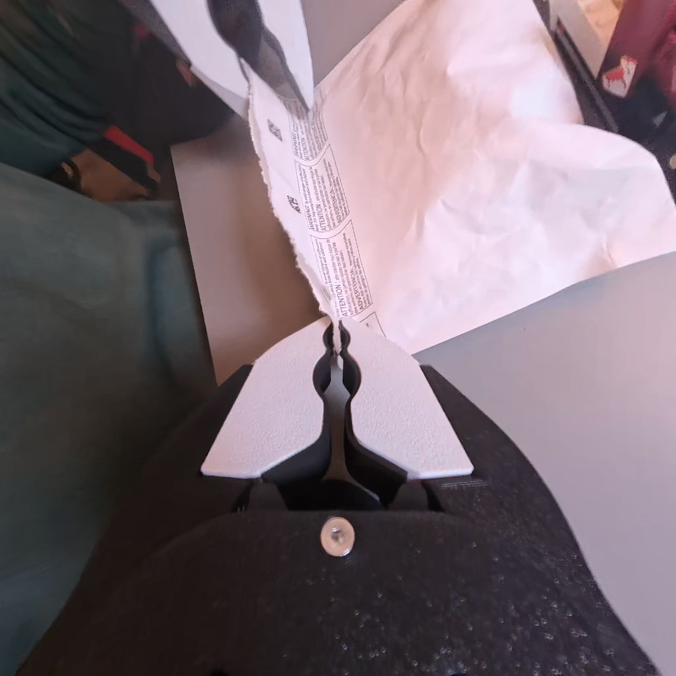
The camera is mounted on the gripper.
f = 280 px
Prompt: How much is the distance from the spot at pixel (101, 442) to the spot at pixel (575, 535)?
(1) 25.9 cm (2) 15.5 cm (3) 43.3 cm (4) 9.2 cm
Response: 1

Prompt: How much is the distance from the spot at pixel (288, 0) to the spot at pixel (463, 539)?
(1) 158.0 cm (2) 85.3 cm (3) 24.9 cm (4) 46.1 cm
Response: 3

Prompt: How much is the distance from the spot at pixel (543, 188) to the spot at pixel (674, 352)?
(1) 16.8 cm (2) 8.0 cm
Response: 2

